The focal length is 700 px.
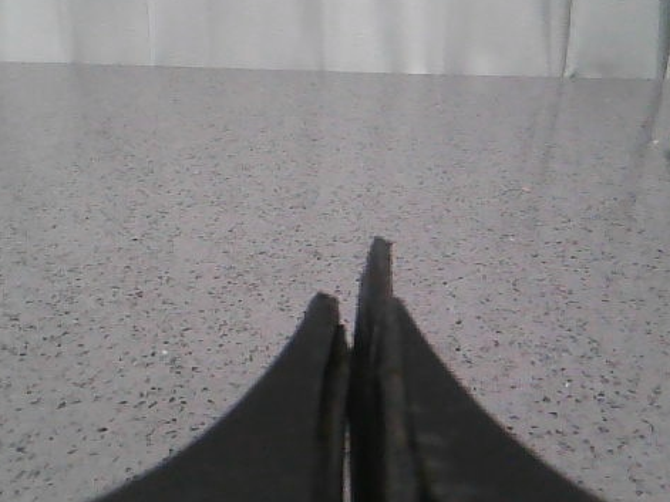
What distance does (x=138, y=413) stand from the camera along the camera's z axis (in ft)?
0.820

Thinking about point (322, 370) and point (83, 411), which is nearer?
point (322, 370)

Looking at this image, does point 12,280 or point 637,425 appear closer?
point 637,425

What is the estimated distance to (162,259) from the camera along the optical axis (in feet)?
1.148

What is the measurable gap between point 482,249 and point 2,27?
612 millimetres

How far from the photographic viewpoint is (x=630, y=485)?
0.219 metres

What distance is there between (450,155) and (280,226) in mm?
164

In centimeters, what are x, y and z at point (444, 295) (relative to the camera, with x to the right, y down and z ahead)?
(5.0, 2.0, 32.0)

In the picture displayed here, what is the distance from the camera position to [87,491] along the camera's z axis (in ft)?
0.719

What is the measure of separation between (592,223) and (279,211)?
0.178 metres

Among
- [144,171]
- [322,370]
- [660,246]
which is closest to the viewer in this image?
[322,370]

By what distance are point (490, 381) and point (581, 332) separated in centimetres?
5.6

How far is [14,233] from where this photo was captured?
0.375 meters

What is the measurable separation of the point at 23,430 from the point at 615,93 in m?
0.610

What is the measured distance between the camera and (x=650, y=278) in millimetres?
335

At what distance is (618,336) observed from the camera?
0.955 ft

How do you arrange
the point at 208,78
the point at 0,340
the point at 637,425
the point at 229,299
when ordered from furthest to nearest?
the point at 208,78, the point at 229,299, the point at 0,340, the point at 637,425

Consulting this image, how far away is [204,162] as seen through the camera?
476mm

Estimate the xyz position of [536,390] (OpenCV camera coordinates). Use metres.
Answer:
(0.074, 0.051, 0.259)

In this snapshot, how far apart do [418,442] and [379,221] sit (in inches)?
12.56

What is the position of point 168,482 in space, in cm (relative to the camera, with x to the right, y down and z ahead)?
(-1.5, 2.1, 6.6)

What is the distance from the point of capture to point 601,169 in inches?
18.41

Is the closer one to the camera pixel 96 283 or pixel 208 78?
pixel 96 283
